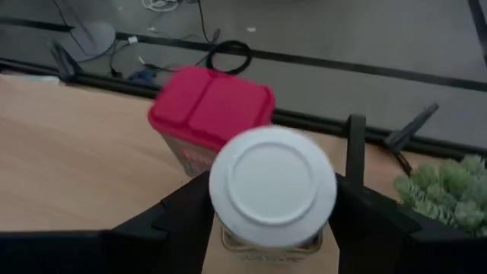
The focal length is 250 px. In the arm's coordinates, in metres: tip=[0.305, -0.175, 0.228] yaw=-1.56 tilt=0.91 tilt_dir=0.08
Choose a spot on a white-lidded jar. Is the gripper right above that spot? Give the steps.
White-lidded jar: pixel (273, 186)
Where the gripper would land: (269, 179)
Offset right in the picture ≈ 0.001 m
Offset up in the picture ≈ -0.014 m
Picture right, in the arm's axes = (cos(yaw), sin(yaw)) = (cos(-1.56), sin(-1.56)) = (0.011, -1.000)
Picture up, in the arm's axes = (-sin(yaw), cos(yaw)) = (1.000, 0.011)
Move = offset right × picture right + offset up × picture up = 0.001 × (0.011, -1.000) + (-0.014) × (1.000, 0.011) = (-0.014, -0.001) m
Goal = tip + move = (0.305, -0.175) + (-0.014, -0.001) = (0.291, -0.176) m
Distance to move = √((-0.014)² + (-0.001)²) = 0.014 m
Lined up (within 0.02 m)? 0.014 < 0.02, so yes
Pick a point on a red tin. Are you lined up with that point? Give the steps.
Red tin: pixel (211, 107)
Where the gripper would land: (269, 179)
Offset right in the picture ≈ -0.030 m
Offset up in the picture ≈ 0.044 m
Picture right, in the arm's axes = (cos(yaw), sin(yaw)) = (cos(-1.56), sin(-1.56)) = (0.011, -1.000)
Picture up, in the arm's axes = (-sin(yaw), cos(yaw)) = (1.000, 0.011)
Move = offset right × picture right + offset up × picture up = -0.030 × (0.011, -1.000) + 0.044 × (1.000, 0.011) = (0.044, 0.030) m
Goal = tip + move = (0.305, -0.175) + (0.044, 0.030) = (0.349, -0.145) m
Distance to move = √(0.044² + 0.030²) = 0.053 m
Lined up (within 0.02 m)? 0.053 ≥ 0.02, so no
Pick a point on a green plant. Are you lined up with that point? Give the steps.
Green plant: pixel (449, 186)
Where the gripper would land: (269, 179)
Offset right in the picture ≈ 0.166 m
Offset up in the picture ≈ 0.037 m (as if seen from straight overhead; perspective puts the point's pixel below the landing spot)
Picture right, in the arm's axes = (cos(yaw), sin(yaw)) = (cos(-1.56), sin(-1.56)) = (0.011, -1.000)
Picture up, in the arm's axes = (-sin(yaw), cos(yaw)) = (1.000, 0.011)
Move = offset right × picture right + offset up × picture up = 0.166 × (0.011, -1.000) + 0.037 × (1.000, 0.011) = (0.039, -0.166) m
Goal = tip + move = (0.305, -0.175) + (0.039, -0.166) = (0.344, -0.341) m
Distance to move = √(0.039² + (-0.166)²) = 0.171 m
Lined up (within 0.02 m)? 0.171 ≥ 0.02, so no
